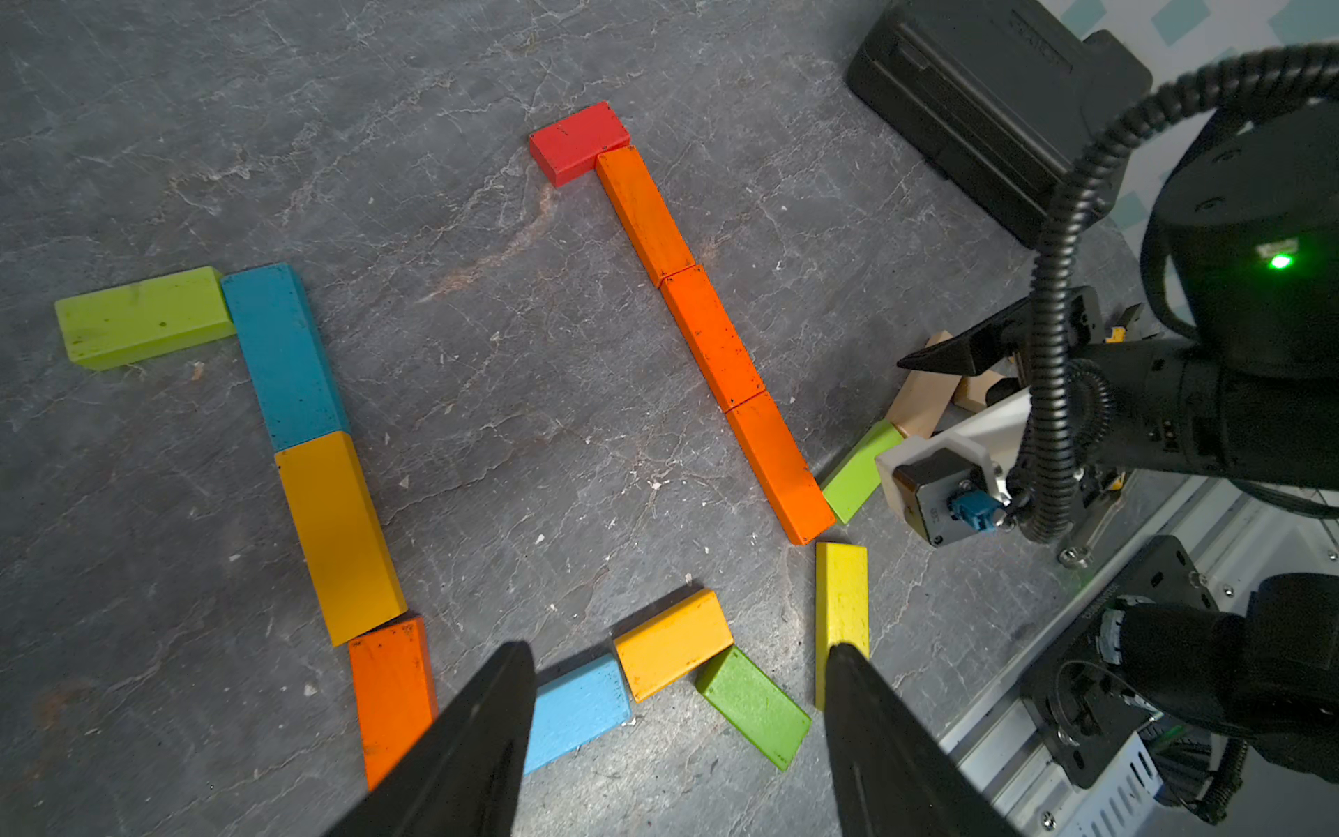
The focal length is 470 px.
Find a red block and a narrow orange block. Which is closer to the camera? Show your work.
Red block: at (574, 141), depth ~ 30.4 cm
Narrow orange block: at (388, 655), depth ~ 21.6 cm
Compare the depths: 21.6 < 30.4
Closer to the camera: narrow orange block
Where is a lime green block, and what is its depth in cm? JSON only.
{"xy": [127, 323], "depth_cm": 21.8}
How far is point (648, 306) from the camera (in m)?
0.306
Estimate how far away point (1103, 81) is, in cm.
39.6
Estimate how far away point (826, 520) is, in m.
0.288
